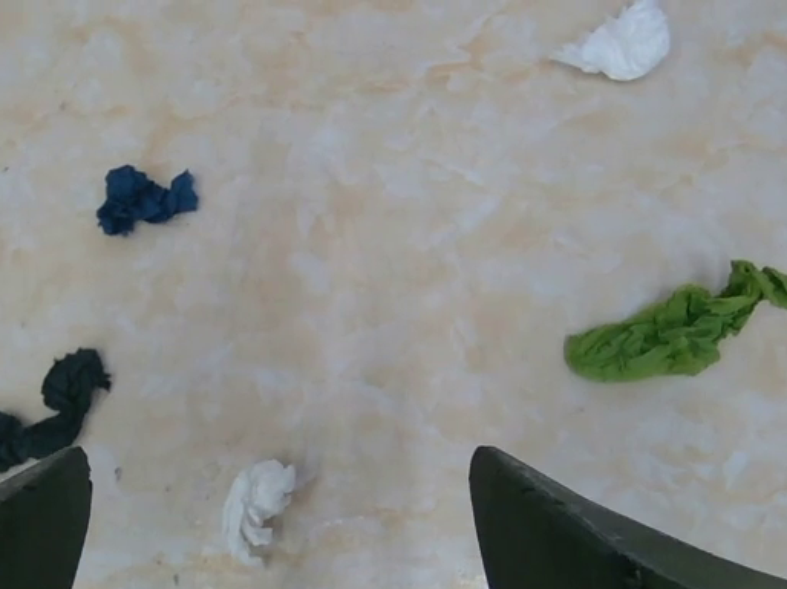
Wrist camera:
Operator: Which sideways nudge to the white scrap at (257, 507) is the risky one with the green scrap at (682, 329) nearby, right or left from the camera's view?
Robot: right
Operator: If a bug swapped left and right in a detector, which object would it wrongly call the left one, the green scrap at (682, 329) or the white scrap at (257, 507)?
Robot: the green scrap
